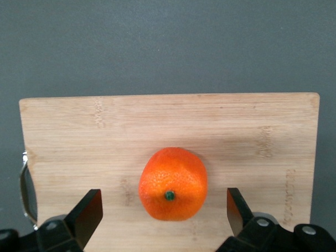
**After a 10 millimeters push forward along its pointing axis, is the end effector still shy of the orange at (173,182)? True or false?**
True.

